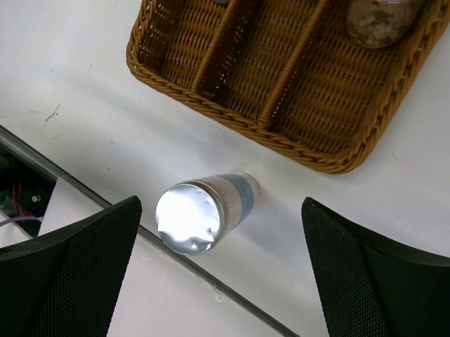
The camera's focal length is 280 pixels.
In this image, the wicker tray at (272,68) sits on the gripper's right.
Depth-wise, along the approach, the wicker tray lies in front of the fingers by 0.218m.
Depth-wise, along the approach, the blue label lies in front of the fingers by 0.092m.
